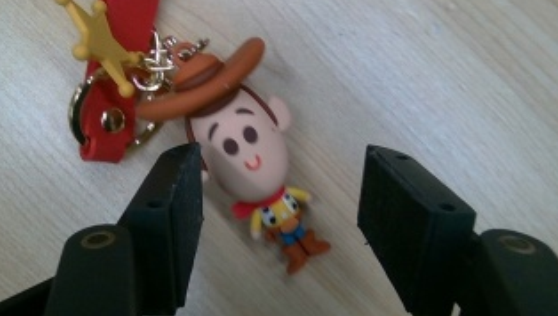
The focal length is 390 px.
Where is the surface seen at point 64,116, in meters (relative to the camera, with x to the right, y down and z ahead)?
(-0.071, -0.014, 0.123)

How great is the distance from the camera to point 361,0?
0.133 meters

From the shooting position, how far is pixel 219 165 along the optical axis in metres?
0.107

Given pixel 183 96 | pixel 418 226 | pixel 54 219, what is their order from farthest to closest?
pixel 54 219 → pixel 183 96 → pixel 418 226

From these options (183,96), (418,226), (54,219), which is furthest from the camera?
(54,219)

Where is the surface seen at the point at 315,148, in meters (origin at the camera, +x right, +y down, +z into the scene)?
(0.012, -0.003, 0.131)

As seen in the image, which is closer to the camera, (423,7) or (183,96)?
(183,96)

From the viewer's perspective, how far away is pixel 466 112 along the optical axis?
0.446 ft

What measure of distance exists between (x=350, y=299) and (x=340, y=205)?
32 mm

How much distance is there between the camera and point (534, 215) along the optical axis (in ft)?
0.451

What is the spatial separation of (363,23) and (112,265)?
112mm

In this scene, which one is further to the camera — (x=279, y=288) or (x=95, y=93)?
(x=279, y=288)

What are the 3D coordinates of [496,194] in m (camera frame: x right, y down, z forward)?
(0.074, 0.012, 0.136)

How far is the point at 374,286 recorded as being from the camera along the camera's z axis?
13.2cm

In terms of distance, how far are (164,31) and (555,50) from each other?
0.438 ft

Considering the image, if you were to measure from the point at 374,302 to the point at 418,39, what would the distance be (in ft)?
0.296

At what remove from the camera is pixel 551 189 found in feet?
0.453

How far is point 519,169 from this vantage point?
0.137 m

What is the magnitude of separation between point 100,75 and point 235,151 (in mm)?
44

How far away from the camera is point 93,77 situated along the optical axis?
0.105 metres

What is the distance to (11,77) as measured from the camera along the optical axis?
4.81 inches

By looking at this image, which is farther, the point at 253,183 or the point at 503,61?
the point at 503,61

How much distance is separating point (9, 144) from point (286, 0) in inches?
4.12
